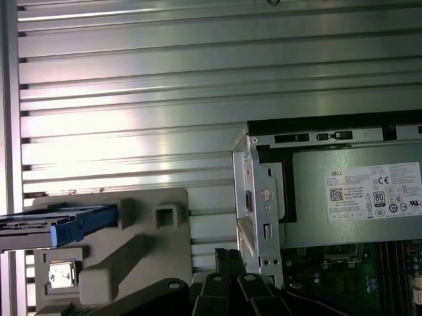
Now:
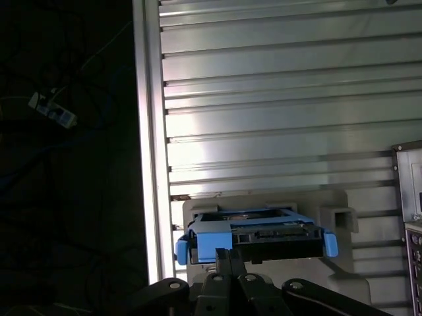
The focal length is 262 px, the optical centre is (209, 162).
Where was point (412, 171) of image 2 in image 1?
[244, 170]
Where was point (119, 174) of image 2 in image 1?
hidden
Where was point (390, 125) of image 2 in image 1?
[231, 126]
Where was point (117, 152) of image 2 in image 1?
hidden
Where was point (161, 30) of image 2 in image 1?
[23, 35]
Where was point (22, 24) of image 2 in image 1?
out of view
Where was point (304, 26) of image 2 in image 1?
[154, 32]
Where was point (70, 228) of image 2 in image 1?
hidden
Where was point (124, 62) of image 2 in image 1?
hidden
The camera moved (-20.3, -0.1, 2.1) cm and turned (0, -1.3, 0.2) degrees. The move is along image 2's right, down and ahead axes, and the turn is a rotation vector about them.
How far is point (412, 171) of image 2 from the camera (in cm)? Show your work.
In image 1: (244, 170)
Lens distortion: small
Without the rotation = (244, 170) rotated by (0, 1.3, -0.2) degrees = (250, 170)
Disparity in x = 250 − 412 = -162 px
Pixels from centre = 250 − 209 = 41 px
Depth = (focal length × move right − pixels from centre × move ahead) / disparity = (262 × (-20.3) − 41 × 2.1) / (-162) = (-5318.6 − 86.1) / (-162) = -5404.7 / (-162) = 33.4 cm
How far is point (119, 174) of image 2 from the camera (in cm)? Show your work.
In image 1: hidden, so can't triangulate
Depth by eye ≈ 118.1 cm
